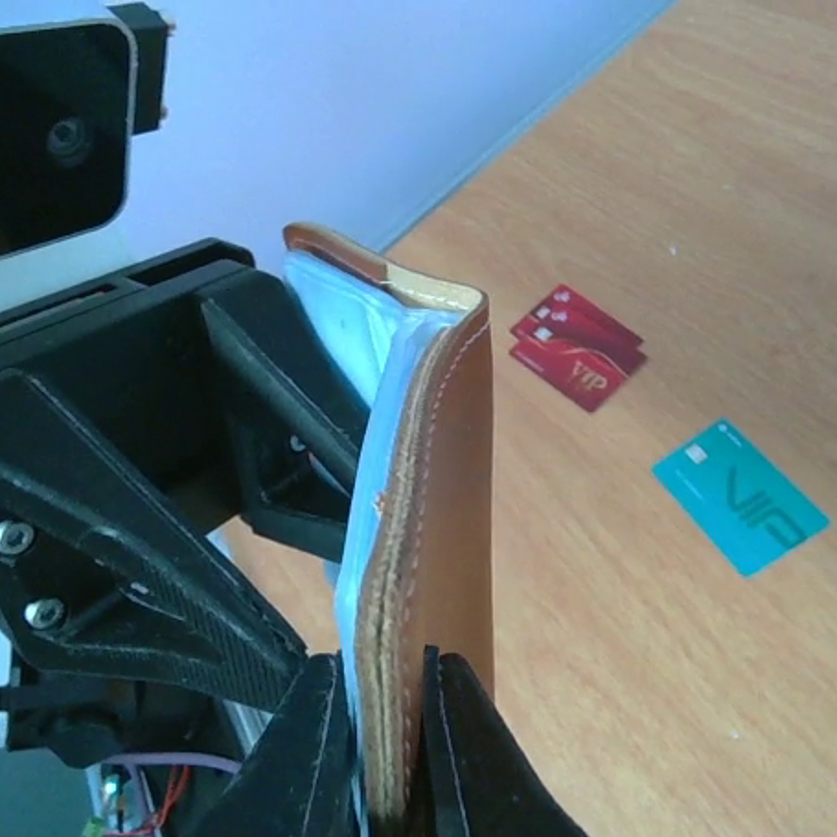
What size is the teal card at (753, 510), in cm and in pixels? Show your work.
Real span ≈ 8.2 cm
Endpoints: (691, 441), (789, 551)
Span in the image = √((789 - 691)² + (551 - 441)²) = 147 px
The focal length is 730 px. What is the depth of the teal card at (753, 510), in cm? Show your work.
Distance = focal length × real span / span in the image = 730 × 8.2 / 147 = 40.7 cm
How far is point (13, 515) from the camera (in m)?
0.13
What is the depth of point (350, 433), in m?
0.14
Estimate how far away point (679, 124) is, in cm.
55.4
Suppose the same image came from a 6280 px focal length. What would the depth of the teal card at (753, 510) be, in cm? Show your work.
Distance = focal length × real span / span in the image = 6280 × 8.2 / 147 = 350.3 cm
